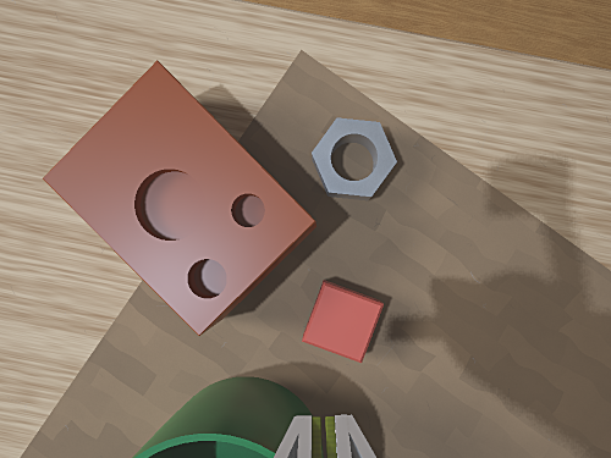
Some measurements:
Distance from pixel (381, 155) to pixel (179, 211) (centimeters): 10.6
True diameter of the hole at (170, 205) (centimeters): 3.2
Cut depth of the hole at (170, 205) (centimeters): 0.8
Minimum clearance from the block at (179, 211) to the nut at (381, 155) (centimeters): 1.6
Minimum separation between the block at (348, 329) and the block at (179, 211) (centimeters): 2.4
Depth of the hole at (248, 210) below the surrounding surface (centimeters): 1.0
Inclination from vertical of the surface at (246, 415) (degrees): 1
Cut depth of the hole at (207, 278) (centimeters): 1.2
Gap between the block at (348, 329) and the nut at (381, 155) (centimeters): 4.7
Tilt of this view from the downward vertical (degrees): 3
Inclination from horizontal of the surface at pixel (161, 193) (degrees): 0
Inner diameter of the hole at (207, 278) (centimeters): 1.8
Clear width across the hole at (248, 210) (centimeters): 1.5
